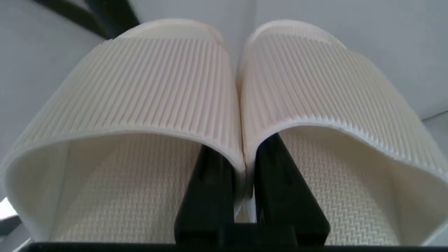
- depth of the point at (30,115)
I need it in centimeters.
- about 67.9 centimeters
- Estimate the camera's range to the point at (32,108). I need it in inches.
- about 27.1 inches
